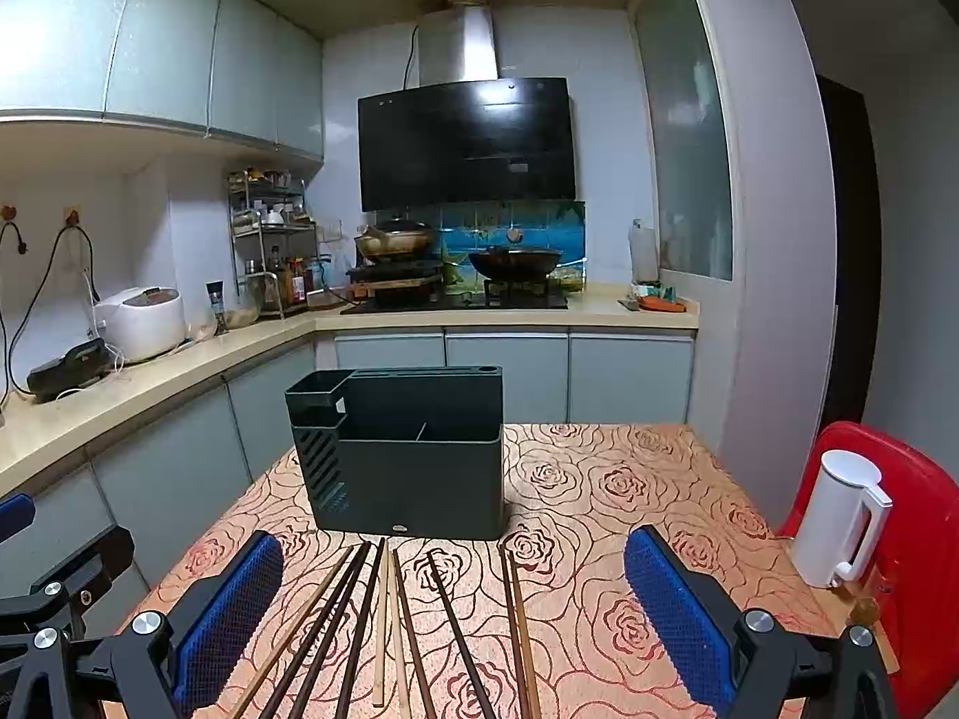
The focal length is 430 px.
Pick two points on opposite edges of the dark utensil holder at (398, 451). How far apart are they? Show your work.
True size ≈ 17.3 cm
Opposite edges: (393, 369), (396, 535)
Size in the image = √((396 − 393)² + (535 − 369)²) = 166 px
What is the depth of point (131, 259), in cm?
111.3
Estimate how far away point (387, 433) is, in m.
0.438
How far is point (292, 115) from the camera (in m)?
1.301
